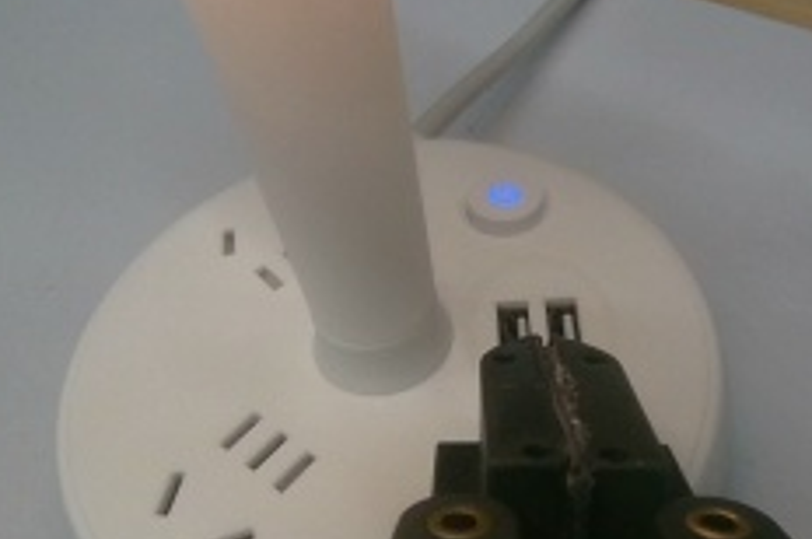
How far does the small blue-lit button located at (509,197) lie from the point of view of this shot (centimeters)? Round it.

Approx. 15 centimeters

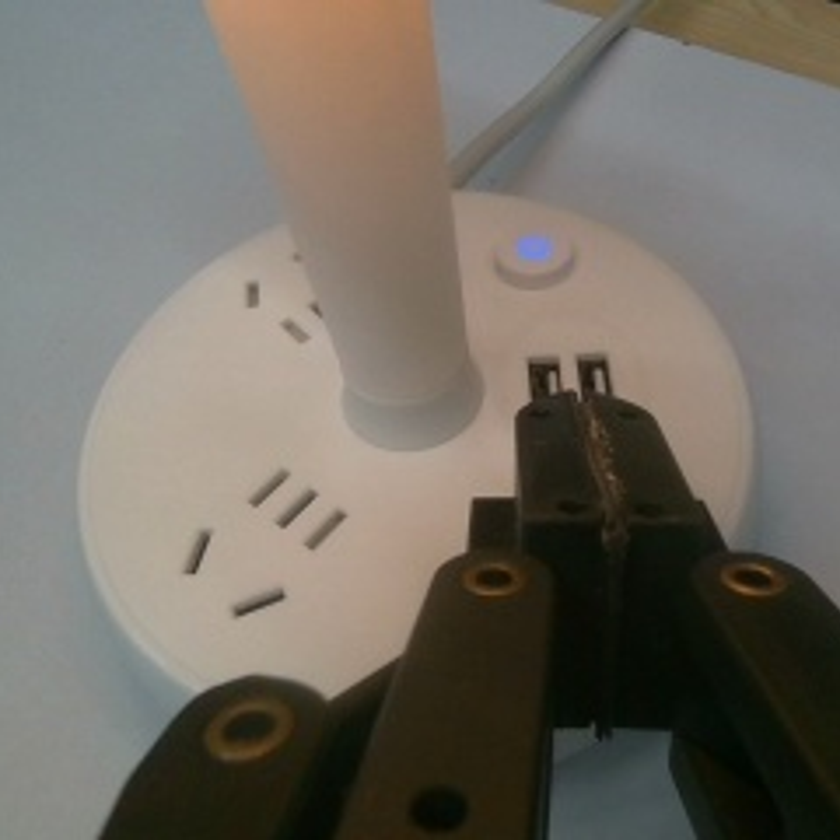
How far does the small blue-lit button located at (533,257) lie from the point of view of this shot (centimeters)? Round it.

Approx. 15 centimeters

